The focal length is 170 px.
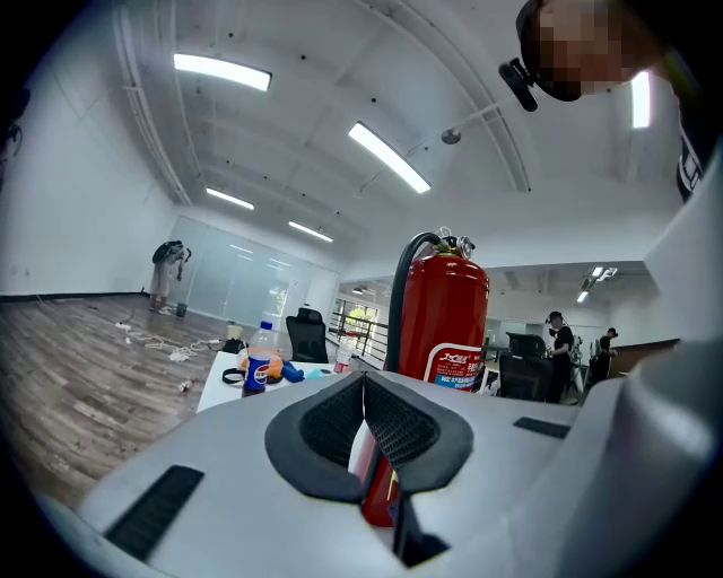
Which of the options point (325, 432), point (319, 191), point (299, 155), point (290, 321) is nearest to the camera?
point (325, 432)

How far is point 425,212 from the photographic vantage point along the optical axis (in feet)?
11.72

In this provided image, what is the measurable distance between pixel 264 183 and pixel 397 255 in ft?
12.78

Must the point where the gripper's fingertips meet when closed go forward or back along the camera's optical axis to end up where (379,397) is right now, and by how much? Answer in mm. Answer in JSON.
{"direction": "back", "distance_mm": 21}

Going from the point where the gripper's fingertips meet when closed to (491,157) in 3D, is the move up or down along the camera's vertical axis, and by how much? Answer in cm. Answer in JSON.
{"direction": "up", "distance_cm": 203.7}

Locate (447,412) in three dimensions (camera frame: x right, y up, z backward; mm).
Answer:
(34, -49, -55)

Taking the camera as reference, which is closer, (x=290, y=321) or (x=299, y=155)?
(x=290, y=321)

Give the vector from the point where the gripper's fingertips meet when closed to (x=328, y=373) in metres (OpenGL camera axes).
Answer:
(-0.172, -0.350, -0.647)

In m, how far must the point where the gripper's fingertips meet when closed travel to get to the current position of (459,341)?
0.12

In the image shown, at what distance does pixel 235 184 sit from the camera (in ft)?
11.73

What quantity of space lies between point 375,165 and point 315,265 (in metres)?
3.57

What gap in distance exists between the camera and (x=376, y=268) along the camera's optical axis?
461.9cm

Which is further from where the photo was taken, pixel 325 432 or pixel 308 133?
pixel 308 133

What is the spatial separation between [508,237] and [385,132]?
2471 millimetres

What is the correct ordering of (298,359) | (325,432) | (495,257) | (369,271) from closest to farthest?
(325,432)
(298,359)
(495,257)
(369,271)

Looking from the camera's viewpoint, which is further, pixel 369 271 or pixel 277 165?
pixel 369 271

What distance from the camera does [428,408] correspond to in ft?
0.20

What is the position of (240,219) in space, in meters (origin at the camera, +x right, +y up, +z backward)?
(-3.544, 2.008, -4.125)

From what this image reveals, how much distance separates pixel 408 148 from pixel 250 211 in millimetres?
4532

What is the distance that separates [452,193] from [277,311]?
5.27 m

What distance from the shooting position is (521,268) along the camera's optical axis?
6.427 ft

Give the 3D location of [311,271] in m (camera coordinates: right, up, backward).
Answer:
(-1.664, 0.561, -5.380)

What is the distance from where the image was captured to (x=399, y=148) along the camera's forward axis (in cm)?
224.5

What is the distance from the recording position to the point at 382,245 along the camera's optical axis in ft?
15.04

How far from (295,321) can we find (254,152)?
377.7 cm

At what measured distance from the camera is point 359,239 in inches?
223.59

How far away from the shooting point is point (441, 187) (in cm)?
284.1
